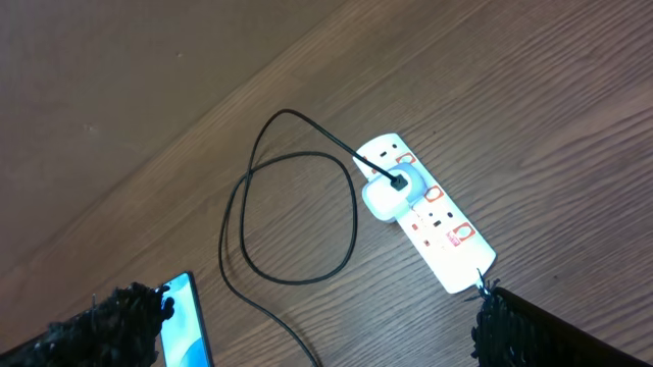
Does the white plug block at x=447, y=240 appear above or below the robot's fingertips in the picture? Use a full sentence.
The white plug block at x=447, y=240 appears above the robot's fingertips in the picture.

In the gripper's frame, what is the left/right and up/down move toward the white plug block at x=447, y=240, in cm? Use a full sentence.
Aligning the claw with the white plug block at x=447, y=240 in the gripper frame takes 13.5 centimetres right and 13.8 centimetres down.

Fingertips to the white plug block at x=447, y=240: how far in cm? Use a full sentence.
The white plug block at x=447, y=240 is located 30.3 centimetres from the end effector's fingertips.

